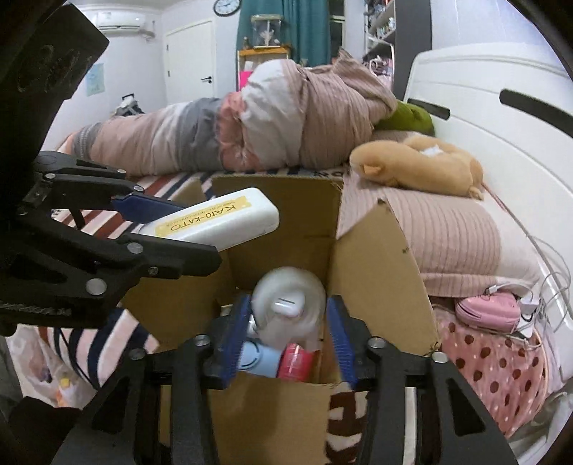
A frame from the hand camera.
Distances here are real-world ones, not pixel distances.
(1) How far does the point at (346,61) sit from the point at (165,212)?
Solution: Around 685 millimetres
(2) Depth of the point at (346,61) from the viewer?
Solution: Around 475 millimetres
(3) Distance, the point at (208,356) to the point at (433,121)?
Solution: Around 1096 millimetres
